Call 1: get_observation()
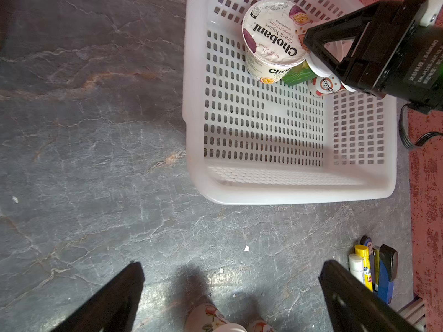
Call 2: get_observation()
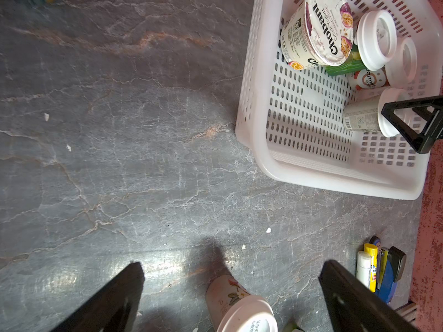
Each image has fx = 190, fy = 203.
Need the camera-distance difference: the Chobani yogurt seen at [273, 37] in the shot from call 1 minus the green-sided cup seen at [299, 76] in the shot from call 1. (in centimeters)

-4.6

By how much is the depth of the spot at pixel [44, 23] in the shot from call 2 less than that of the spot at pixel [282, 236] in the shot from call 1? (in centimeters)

14.8

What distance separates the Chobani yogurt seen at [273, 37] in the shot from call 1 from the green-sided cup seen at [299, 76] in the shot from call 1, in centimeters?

7.6

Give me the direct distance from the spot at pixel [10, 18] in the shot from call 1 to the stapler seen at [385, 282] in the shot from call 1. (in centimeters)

69.1

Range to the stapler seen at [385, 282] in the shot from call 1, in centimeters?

38.4

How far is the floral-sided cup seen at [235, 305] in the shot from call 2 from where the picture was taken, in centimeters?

19.7

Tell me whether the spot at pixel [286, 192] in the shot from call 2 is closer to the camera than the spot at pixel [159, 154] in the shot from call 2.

No

